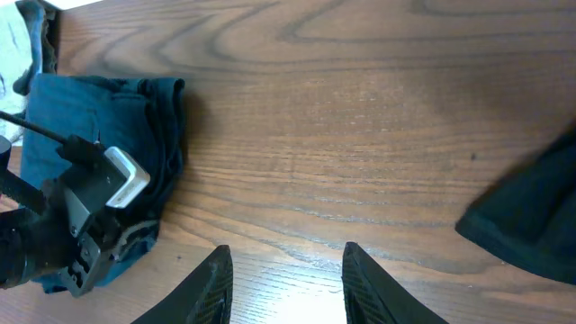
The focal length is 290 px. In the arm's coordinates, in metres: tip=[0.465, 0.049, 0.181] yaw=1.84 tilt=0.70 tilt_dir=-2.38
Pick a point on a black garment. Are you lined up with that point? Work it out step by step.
Black garment: pixel (518, 221)
Going straight down, the gripper lands at: (362, 233)
Gap right in the picture ≈ 0.116 m
Gap up in the picture ≈ 0.013 m
Picture right, in the arm's axes = (cos(yaw), sin(yaw)) = (cos(1.84), sin(1.84)) = (-0.266, 0.964)
Picture up, in the arm's axes = (-sin(yaw), cos(yaw)) = (-0.964, -0.266)
Move = gap right · picture right + gap up · picture up = 0.116 · (-0.266, 0.964) + 0.013 · (-0.964, -0.266) = (-0.043, 0.108) m
Target = tip + move = (0.465, 0.049) + (-0.043, 0.108) = (0.422, 0.157) m
Length of the move = √((-0.043)² + 0.108²) = 0.116 m
Lined up (within 0.02 m)? 0.116 ≥ 0.02, so no
